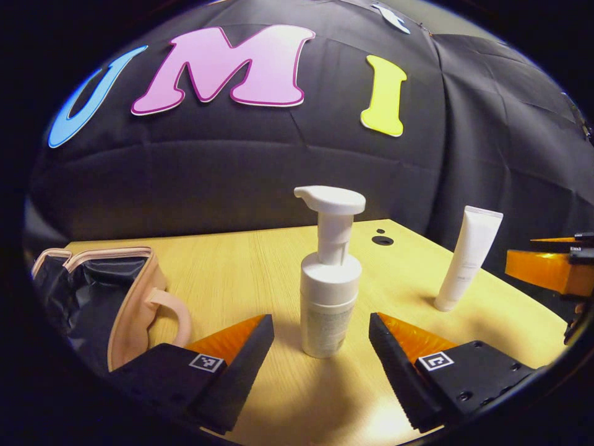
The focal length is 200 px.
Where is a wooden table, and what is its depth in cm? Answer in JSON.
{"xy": [245, 272], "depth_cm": 31.3}
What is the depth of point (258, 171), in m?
0.38
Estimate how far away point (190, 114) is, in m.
0.26
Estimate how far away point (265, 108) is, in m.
0.32
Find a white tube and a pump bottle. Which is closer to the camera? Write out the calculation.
White tube: pixel (469, 256), depth ~ 18.8 cm
Pump bottle: pixel (328, 278), depth ~ 11.4 cm
Compare the depths: 11.4 < 18.8
Closer to the camera: pump bottle
